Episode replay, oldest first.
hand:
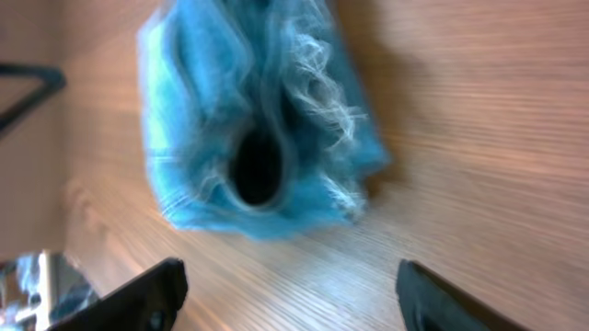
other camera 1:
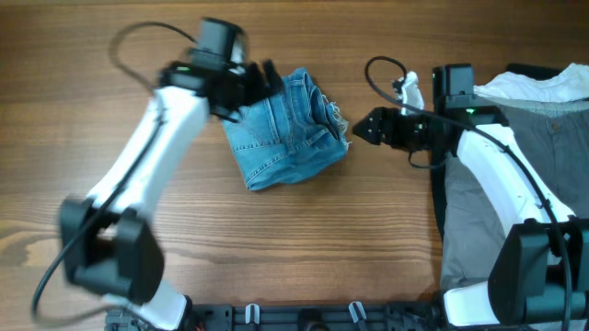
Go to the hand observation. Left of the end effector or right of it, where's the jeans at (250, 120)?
Left.
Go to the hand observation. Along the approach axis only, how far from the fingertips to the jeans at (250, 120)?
Approximately 11.1 cm.
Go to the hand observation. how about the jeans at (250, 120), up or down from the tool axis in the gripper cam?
Up.
